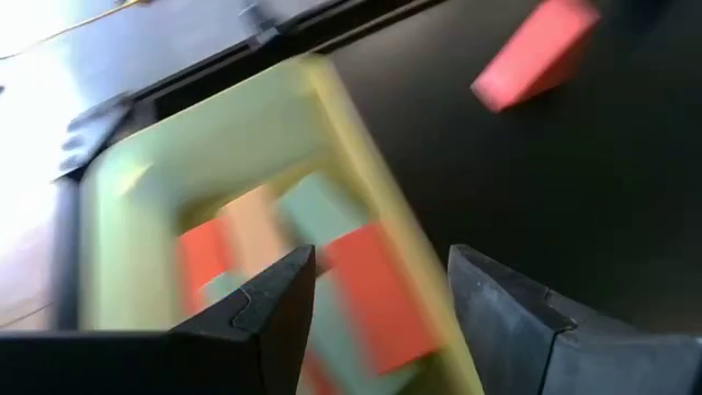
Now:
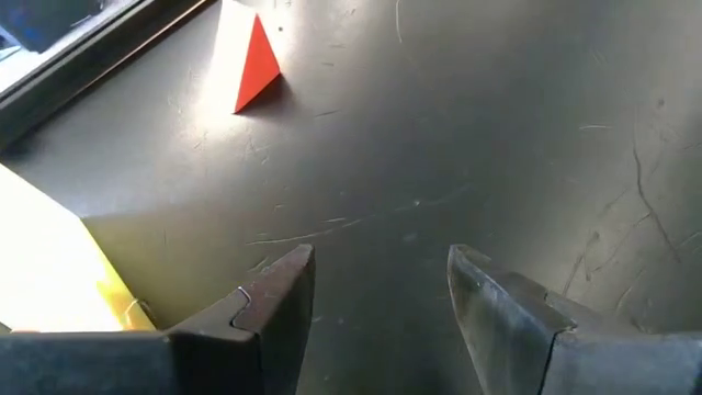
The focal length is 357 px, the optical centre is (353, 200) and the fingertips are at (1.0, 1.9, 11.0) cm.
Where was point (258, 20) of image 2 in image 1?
[587, 31]
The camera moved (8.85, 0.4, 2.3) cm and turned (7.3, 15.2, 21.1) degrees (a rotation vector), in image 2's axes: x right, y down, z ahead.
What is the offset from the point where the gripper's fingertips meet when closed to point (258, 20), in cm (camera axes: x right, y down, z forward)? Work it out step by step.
Same point in image 1: (587, 31)
Lens distortion: small
Without the rotation = (587, 31) rotated by (-7.3, -15.2, -21.1) degrees = (408, 51)
Shift in x = 408 - 258 = 150 px
Pixels from centre = 408 - 353 = 55 px
Depth = (focal length · move right - pixels from centre · move ahead) / shift = (357 · 8.85 - 55 · 2.3) / 150 = (3159.45 - 126.5) / 150 = 3032.95 / 150 = 20.2 cm
Right of the camera = (x - centre x) · depth / focal length = (258 - 353) · 20.2 / 357 = -5.4 cm
Down from the camera = (y - centre y) · depth / focal length = (20 - 200) · 20.2 / 357 = -10.2 cm
Offset = (right, down, depth) - fingertips = (-5.4, -10.2, 20.2) - (1.0, 1.9, 11.0) = (-6.4, -12.1, 9.2) cm
Would the fingertips close on that exact spot? no
